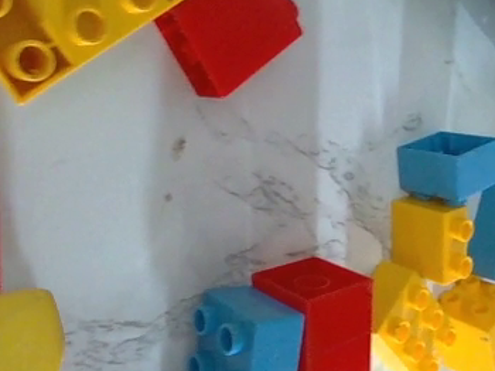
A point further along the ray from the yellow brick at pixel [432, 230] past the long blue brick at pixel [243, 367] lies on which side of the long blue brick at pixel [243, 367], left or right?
Left
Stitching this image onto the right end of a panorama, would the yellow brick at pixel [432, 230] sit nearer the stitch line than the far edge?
No
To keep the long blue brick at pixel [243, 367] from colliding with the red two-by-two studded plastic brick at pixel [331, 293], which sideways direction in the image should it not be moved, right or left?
Right
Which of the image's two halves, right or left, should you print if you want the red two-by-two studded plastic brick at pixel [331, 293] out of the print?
Left
